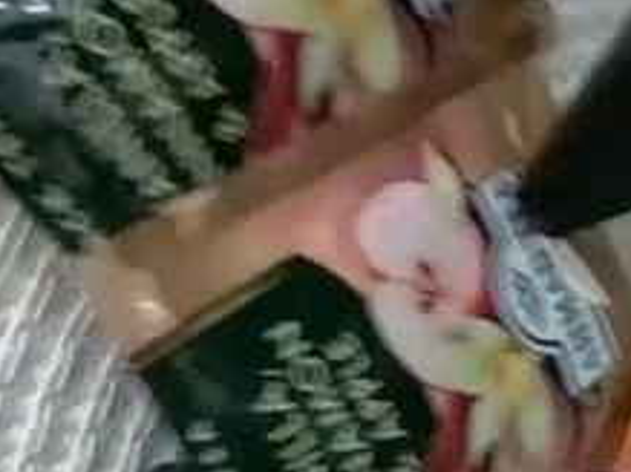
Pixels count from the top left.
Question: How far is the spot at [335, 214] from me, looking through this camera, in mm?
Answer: 111 millimeters.

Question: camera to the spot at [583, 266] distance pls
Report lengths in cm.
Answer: 13.2 centimeters.

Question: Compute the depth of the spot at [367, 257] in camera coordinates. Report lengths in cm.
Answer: 11.2 centimeters.

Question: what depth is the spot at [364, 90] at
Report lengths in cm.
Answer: 11.4 centimeters.

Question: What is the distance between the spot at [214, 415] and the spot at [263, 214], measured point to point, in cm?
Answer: 2.3 centimeters.

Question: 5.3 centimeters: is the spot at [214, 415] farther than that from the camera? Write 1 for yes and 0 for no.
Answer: 1

